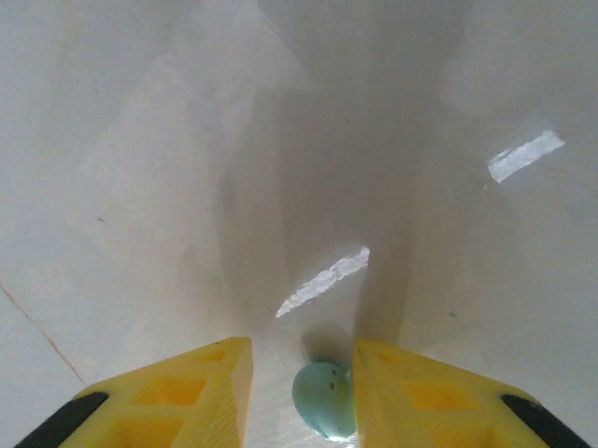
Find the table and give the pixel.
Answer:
(187,140)

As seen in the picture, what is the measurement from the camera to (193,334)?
0.102 m

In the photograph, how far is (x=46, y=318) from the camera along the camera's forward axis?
110 mm

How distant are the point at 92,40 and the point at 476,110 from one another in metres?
0.068

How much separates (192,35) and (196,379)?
0.063 m

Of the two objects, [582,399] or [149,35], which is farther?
[582,399]

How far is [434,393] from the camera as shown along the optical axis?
6.9 centimetres

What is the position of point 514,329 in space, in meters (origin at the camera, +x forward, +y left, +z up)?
(0.084, -0.050, -0.025)

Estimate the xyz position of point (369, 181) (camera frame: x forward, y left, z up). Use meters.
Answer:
(0.071, -0.014, 0.008)

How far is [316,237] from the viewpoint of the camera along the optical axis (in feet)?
0.259

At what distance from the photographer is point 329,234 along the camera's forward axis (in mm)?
78

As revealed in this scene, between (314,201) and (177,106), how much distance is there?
0.104 feet

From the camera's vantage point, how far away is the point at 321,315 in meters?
0.091

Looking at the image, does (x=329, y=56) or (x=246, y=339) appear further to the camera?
(x=246, y=339)

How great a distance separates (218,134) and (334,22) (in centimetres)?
2.9

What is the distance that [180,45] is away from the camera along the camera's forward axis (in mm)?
63

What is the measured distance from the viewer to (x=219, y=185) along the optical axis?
0.076 meters

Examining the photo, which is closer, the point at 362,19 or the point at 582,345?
the point at 362,19
